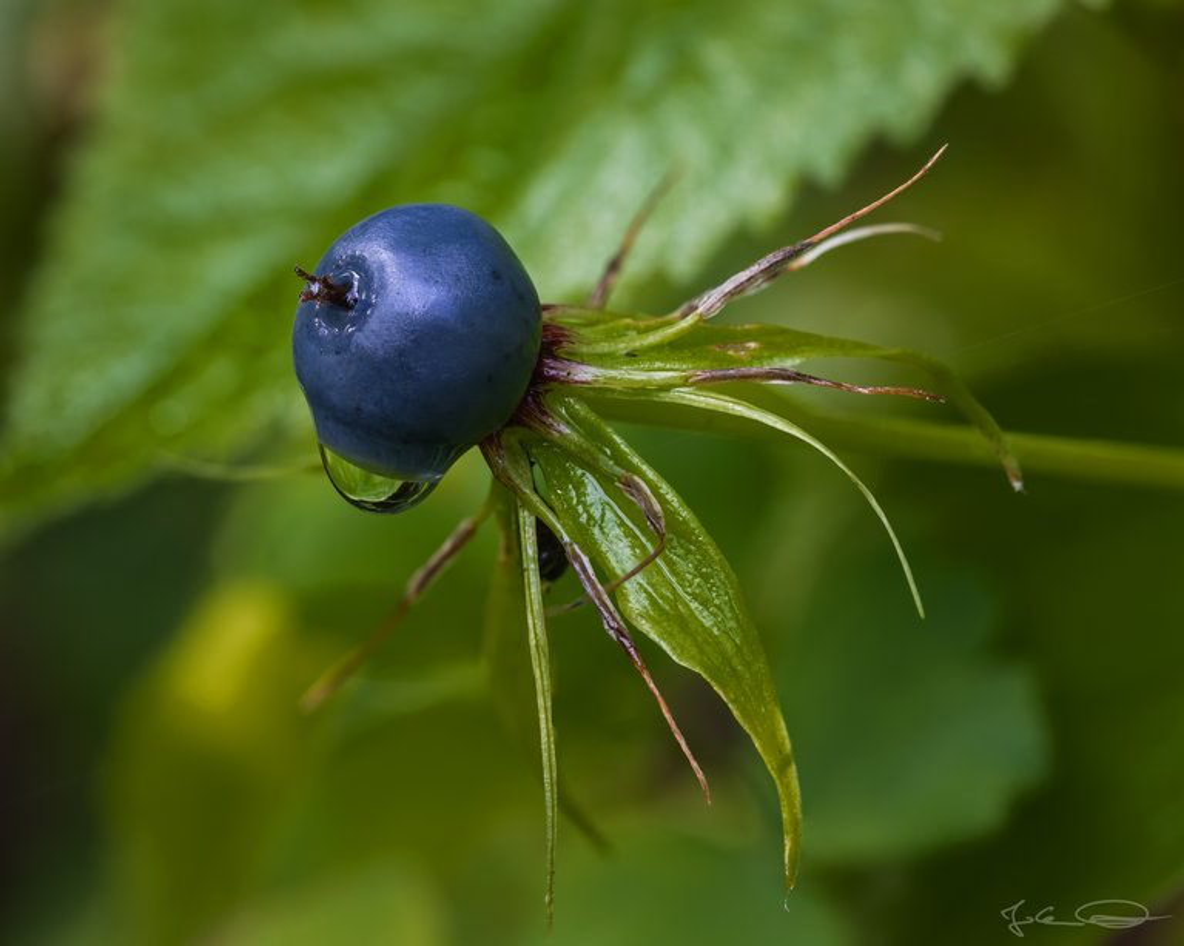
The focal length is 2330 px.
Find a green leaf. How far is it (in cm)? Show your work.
Position in the image: (671, 587)
Edge pixels: (551, 402), (796, 860)
Size in pixels = sqrt((796 - 551)^2 + (860 - 402)^2) = 519 px
True size: about 2.2 cm
Distance = focal length * true size / size in pixels = 2330 * 2.2 / 519 = 9.9 cm
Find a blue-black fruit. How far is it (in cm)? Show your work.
Position in the image: (413, 339)
Edge pixels: (373, 472), (457, 207)
Size in pixels = sqrt((457 - 373)^2 + (472 - 207)^2) = 278 px
True size: about 1.1 cm
Distance = focal length * true size / size in pixels = 2330 * 1.1 / 278 = 9.2 cm
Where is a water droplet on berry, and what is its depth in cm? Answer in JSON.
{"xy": [373, 486], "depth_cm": 10.2}
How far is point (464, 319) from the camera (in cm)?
9.6
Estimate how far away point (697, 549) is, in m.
0.098
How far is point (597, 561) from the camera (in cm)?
9.9
